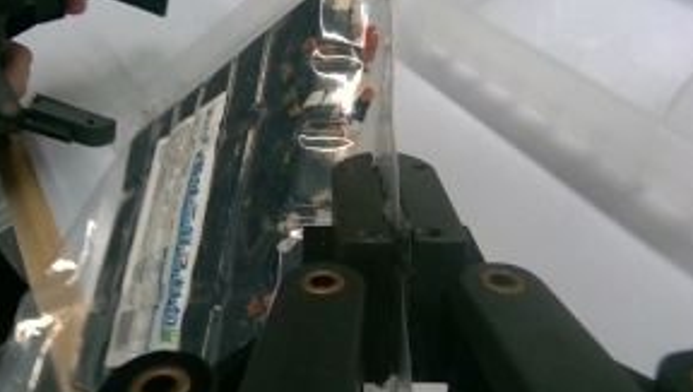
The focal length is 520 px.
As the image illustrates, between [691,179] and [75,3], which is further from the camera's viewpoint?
[75,3]

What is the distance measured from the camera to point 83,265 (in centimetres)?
28.5

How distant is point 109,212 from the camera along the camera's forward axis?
0.985 ft

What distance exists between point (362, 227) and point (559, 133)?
21.1cm

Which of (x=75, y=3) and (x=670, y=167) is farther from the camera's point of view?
(x=75, y=3)

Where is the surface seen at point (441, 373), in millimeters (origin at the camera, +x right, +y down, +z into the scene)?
(14, 26, 80)

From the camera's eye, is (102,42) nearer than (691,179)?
No

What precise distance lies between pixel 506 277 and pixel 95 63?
1.290 ft

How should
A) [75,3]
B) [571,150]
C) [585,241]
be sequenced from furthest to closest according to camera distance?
1. [75,3]
2. [571,150]
3. [585,241]

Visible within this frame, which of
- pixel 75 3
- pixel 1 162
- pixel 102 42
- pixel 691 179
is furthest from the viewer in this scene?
pixel 102 42

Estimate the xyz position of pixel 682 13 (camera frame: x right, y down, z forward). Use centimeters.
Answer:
(18.8, -10.3, 29.0)

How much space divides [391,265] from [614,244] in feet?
0.603

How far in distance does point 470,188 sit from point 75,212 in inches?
8.96

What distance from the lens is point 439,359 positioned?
0.079 metres

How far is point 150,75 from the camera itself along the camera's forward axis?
362 mm

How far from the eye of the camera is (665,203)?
0.229m

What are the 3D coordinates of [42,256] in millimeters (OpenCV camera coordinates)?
(-179, 35, 303)

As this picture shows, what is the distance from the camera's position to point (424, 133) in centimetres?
28.2

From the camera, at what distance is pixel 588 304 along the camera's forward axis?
0.217 metres

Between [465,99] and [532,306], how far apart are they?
0.237m

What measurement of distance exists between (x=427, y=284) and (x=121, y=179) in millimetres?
277

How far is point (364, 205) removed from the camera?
0.089 metres

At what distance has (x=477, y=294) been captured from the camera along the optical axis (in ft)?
0.225
